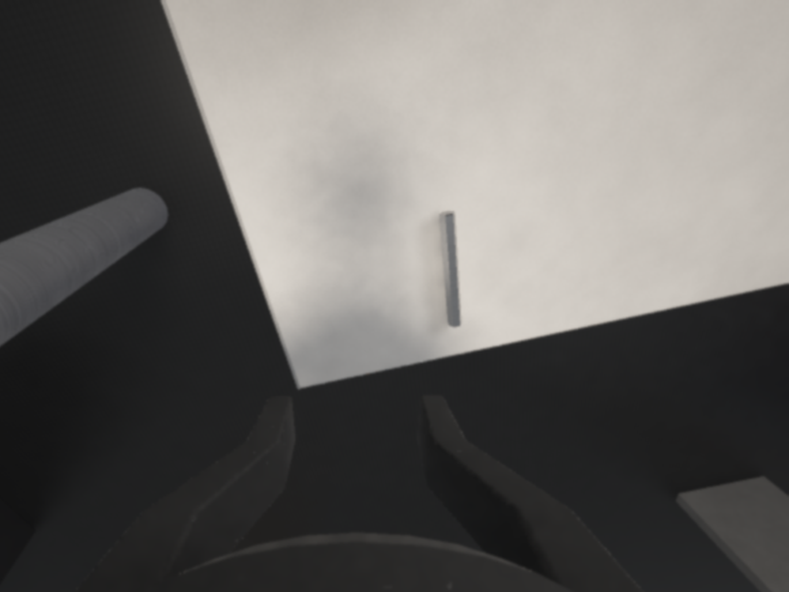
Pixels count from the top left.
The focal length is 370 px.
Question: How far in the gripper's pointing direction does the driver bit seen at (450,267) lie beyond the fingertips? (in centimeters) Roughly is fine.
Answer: 7 cm.

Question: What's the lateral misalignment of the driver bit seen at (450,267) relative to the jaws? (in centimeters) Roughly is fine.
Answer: Right by 4 cm.

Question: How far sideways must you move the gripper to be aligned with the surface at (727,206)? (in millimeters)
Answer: Right by 173 mm.

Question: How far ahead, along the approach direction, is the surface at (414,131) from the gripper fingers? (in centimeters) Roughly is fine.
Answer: 7 cm.

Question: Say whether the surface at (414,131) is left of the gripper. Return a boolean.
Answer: False

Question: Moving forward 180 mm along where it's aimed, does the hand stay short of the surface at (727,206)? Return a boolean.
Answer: False

